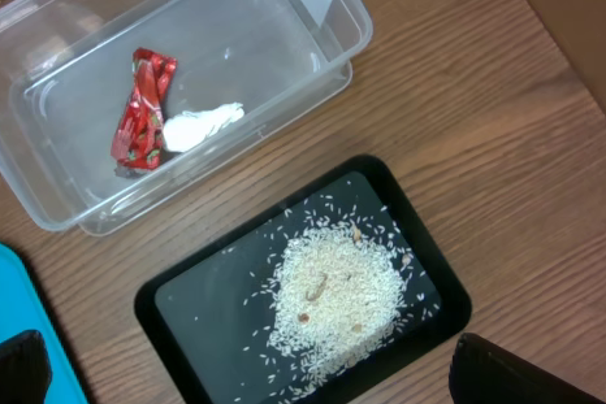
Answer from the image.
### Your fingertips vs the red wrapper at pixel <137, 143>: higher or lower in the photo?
lower

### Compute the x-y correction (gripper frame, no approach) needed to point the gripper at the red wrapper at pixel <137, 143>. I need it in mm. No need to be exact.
106 to the left, 45 down

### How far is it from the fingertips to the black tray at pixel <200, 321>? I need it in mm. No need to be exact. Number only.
340

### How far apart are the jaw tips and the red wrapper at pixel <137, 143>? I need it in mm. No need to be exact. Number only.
333

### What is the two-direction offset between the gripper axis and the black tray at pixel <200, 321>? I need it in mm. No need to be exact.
48 to the left, 213 down

